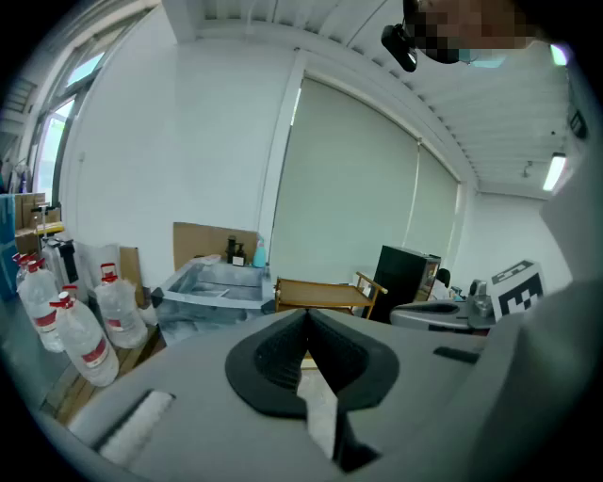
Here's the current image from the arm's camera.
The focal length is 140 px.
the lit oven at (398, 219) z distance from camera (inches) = lit oven not found
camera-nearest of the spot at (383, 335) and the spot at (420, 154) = spot at (383, 335)
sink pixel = (209, 280)
